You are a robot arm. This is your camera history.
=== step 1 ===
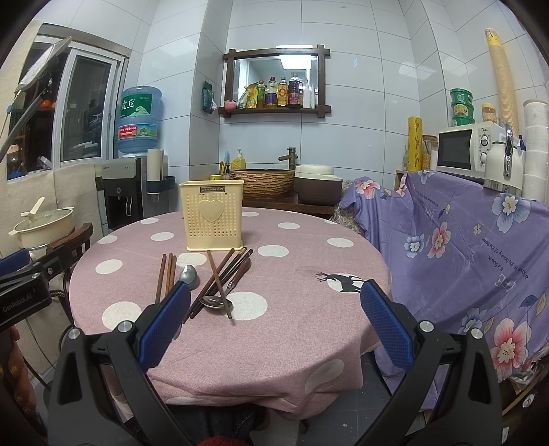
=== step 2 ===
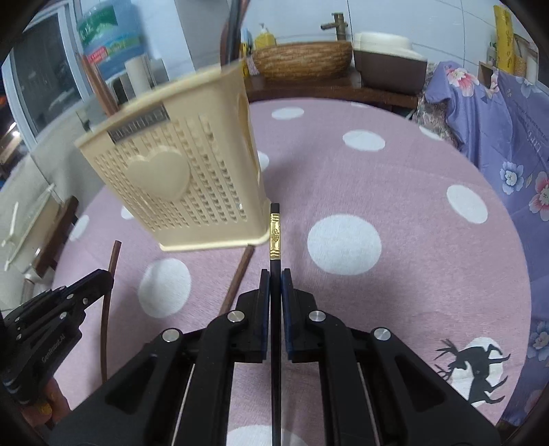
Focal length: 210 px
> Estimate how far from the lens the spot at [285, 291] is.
9.5 cm
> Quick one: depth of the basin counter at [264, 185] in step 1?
104.9 cm
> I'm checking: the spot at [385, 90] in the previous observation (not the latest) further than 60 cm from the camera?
yep
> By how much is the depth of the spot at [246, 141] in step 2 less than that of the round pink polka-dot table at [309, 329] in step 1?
10.9 cm
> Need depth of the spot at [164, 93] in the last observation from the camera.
9.0 cm
